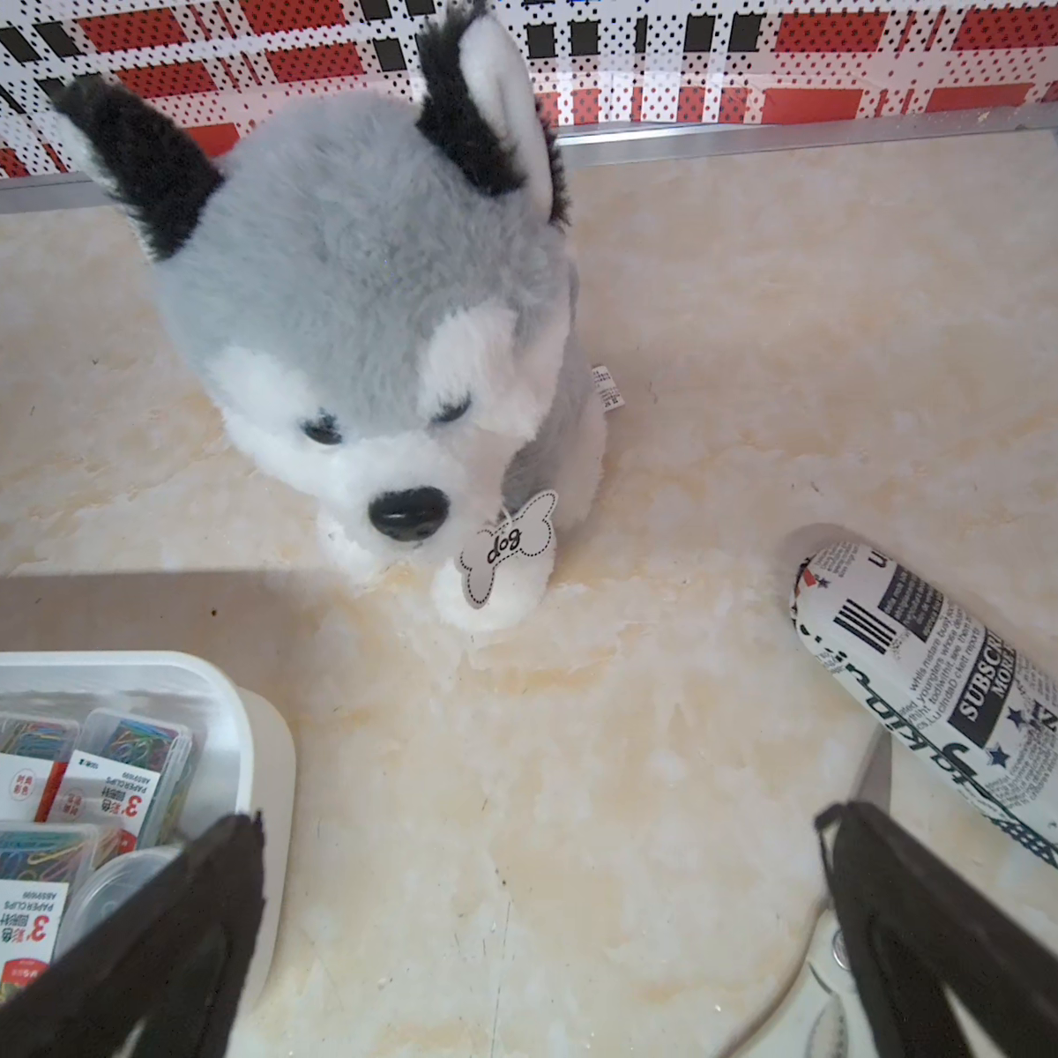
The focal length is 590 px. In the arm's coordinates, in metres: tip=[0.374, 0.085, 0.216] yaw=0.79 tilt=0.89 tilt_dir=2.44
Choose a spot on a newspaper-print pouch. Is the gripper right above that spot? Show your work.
Newspaper-print pouch: pixel (970, 704)
Where the gripper would land: (581, 826)
Gap right in the picture ≈ 0.167 m
Gap up in the picture ≈ 0.047 m
Picture right, in the arm's axes = (cos(yaw), sin(yaw)) = (cos(0.79), sin(0.79)) = (0.704, 0.710)
Picture up, in the arm's axes = (-sin(yaw), cos(yaw)) = (-0.710, 0.704)
Move = gap right * picture right + gap up * picture up = 0.167 * (0.704, 0.710) + 0.047 * (-0.710, 0.704) = (0.084, 0.152) m
Goal = tip + move = (0.374, 0.085) + (0.084, 0.152) = (0.458, 0.237) m
Distance to move = sqrt(0.084^2 + 0.152^2) = 0.174 m
Lined up (within 0.02 m)? 0.174 >= 0.02, so no
